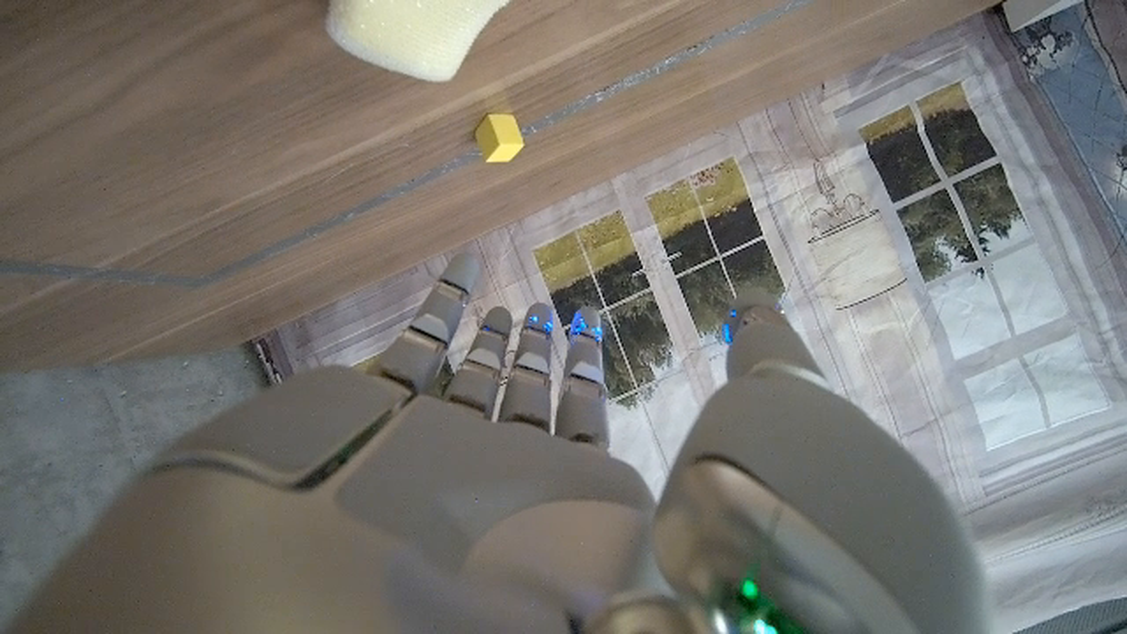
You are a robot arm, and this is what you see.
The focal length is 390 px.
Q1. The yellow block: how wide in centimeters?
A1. 3.8 centimetres

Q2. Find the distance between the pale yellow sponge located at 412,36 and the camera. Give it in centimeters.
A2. 16.8 centimetres

